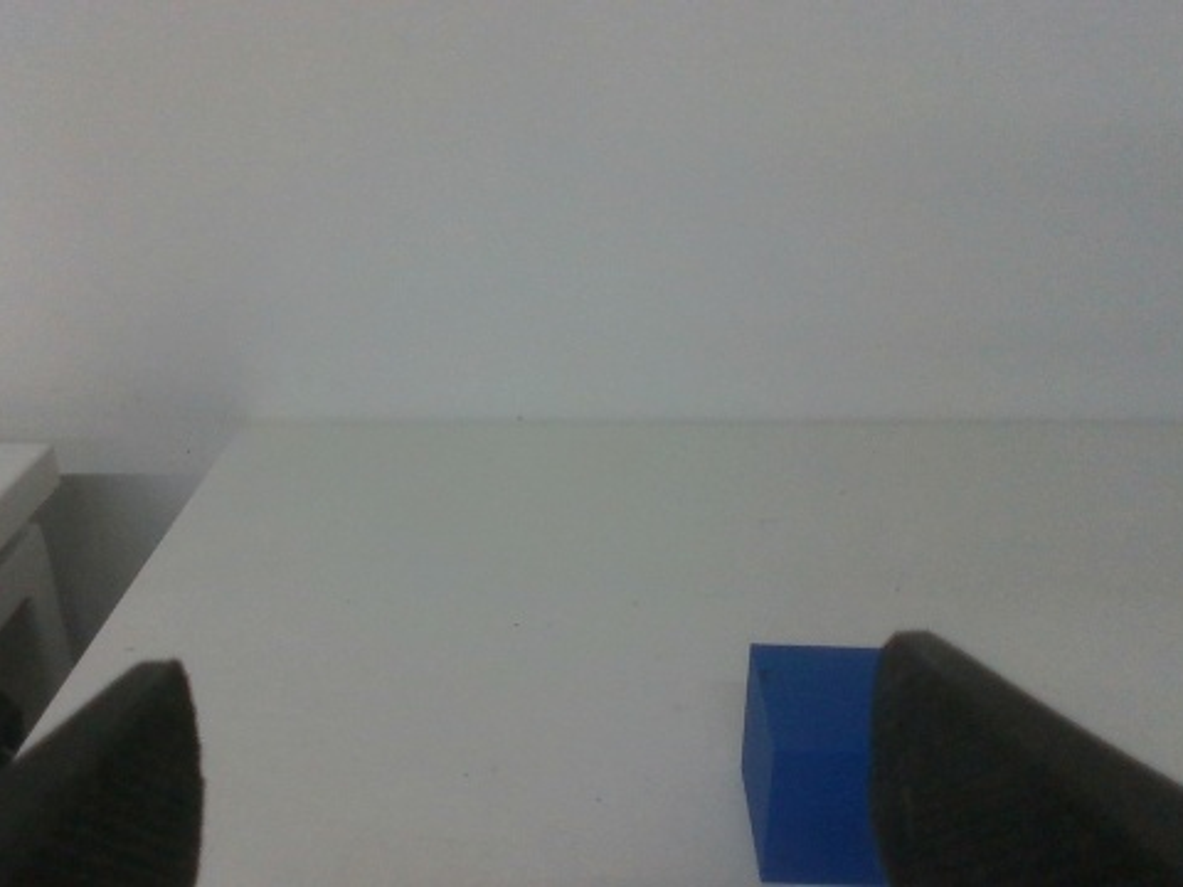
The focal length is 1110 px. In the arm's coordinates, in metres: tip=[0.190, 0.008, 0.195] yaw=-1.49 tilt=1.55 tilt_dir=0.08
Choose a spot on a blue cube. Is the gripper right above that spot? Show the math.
Blue cube: pixel (812, 681)
Where the gripper would land: below the picture
Error right in the picture ≈ 0.084 m
Error up in the picture ≈ 0.180 m
Picture right, in the arm's axes = (cos(yaw), sin(yaw)) = (cos(-1.49), sin(-1.49)) = (0.081, -0.997)
Picture up, in the arm's axes = (-sin(yaw), cos(yaw)) = (0.997, 0.081)
Move = error right × picture right + error up × picture up = 0.084 × (0.081, -0.997) + 0.180 × (0.997, 0.081) = (0.186, -0.069) m
New position = tip + move = (0.190, 0.008) + (0.186, -0.069) = (0.376, -0.061) m
Length of the move = √(0.186² + (-0.069)²) = 0.198 m
Lined up (within 0.02 m)? 0.198 ≥ 0.02, so no
